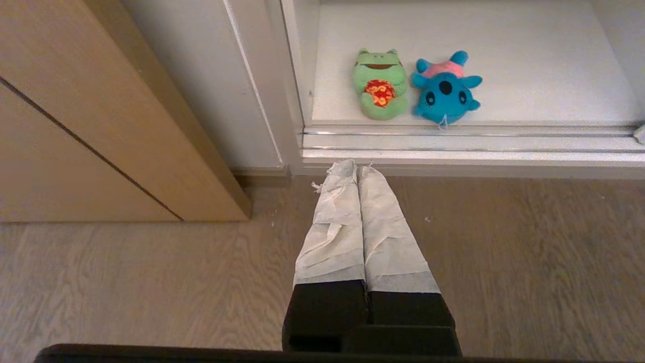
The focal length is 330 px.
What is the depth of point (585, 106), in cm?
77.8
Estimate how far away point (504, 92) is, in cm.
80.7
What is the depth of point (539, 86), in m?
0.807
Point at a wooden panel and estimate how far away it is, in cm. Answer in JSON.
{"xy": [101, 126], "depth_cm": 42.1}
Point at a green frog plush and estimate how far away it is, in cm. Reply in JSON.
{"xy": [380, 83], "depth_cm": 74.6}
